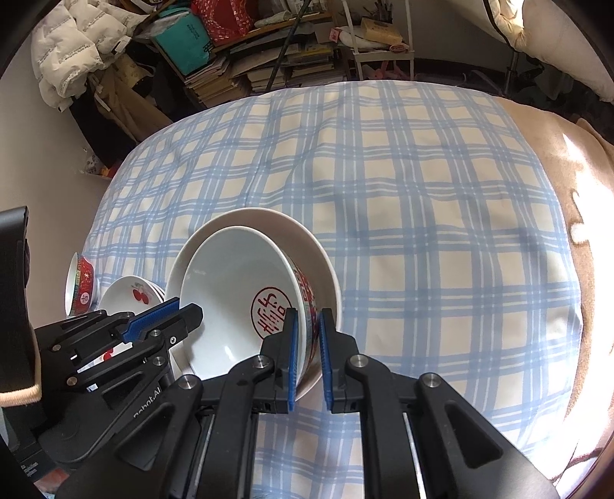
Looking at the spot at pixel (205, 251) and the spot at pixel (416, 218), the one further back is the spot at pixel (416, 218).
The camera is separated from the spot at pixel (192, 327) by 14.5cm.
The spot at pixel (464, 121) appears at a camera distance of 20.2cm.
